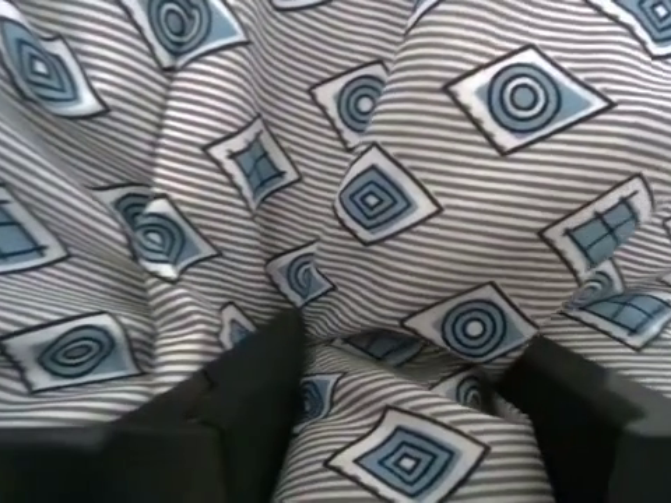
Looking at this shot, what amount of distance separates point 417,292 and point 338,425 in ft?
0.088

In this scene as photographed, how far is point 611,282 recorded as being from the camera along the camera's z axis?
9.5cm

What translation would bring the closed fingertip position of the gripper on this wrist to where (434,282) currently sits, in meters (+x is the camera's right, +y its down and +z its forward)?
(0.003, -0.015, -0.029)

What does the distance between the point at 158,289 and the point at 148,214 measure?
0.016 metres

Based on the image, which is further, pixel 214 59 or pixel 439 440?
pixel 214 59

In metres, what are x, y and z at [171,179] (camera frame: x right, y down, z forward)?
(-0.034, -0.015, 0.095)

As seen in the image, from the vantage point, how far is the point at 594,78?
7.0cm

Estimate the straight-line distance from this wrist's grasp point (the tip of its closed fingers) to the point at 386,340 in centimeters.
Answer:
2.1

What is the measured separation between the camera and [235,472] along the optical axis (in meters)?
0.067

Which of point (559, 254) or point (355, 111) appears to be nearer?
point (559, 254)

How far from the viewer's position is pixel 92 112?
96 mm

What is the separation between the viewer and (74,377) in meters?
0.088

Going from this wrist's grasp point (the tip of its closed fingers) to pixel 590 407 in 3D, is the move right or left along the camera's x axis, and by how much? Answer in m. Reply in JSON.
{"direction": "right", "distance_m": 0.023}

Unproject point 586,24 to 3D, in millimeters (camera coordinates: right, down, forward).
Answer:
(41, -37, 71)

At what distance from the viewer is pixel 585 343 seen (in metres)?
0.093

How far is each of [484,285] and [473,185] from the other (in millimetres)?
18

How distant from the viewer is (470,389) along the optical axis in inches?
3.32

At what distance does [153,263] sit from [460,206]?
6.2cm

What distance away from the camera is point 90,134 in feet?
0.315

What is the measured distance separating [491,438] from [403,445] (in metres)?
0.014

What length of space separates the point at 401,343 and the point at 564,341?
3.5 centimetres

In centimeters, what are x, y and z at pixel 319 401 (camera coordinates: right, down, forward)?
(-0.3, 2.8, 8.3)

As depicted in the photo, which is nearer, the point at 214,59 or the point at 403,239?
the point at 403,239

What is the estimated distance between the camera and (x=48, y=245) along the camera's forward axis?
0.303 ft
